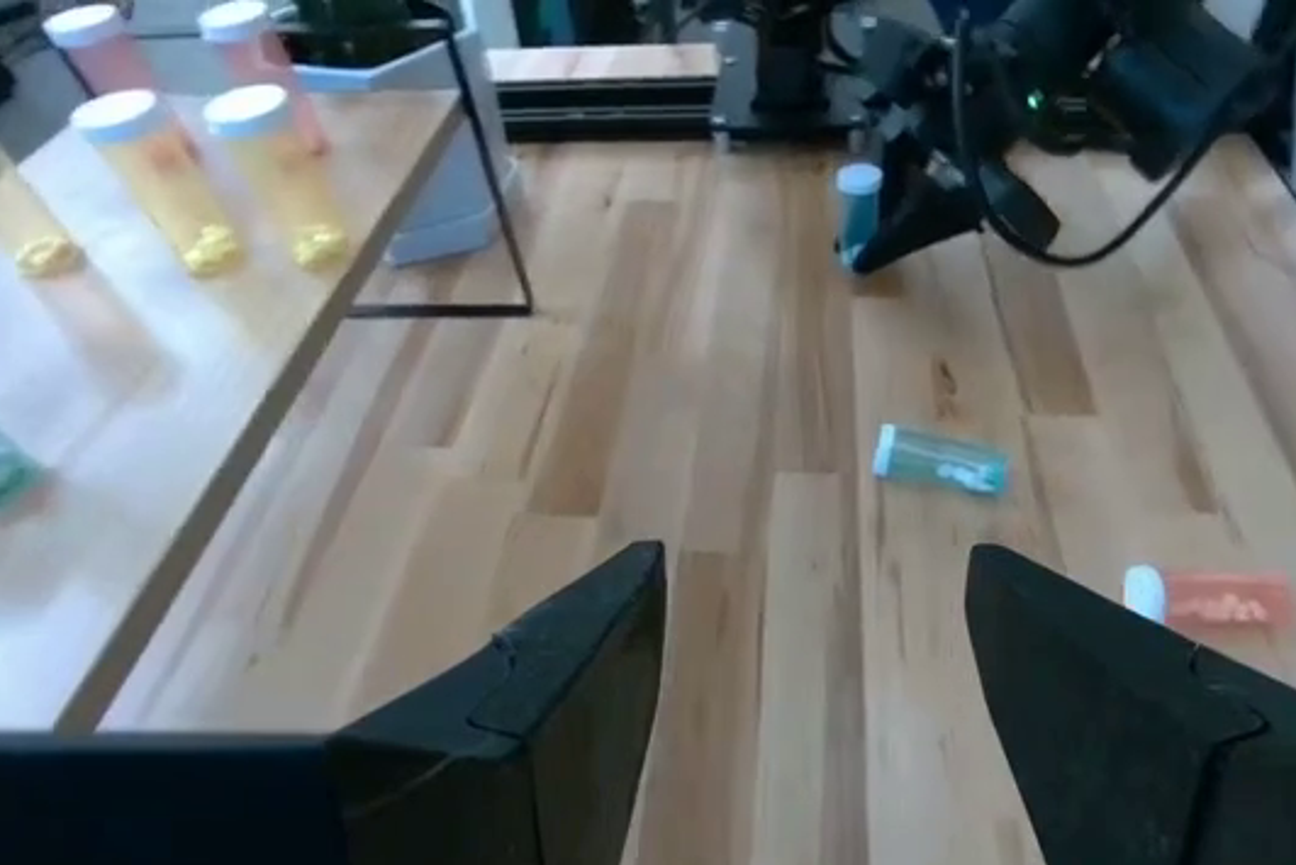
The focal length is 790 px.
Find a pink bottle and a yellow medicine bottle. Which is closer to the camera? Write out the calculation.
Pink bottle: at (254, 62), depth ~ 32.8 cm
Yellow medicine bottle: at (125, 120), depth ~ 26.5 cm
Depths: 26.5 < 32.8
Answer: yellow medicine bottle
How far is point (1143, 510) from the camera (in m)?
0.388
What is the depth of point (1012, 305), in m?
0.493
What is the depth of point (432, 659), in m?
0.354
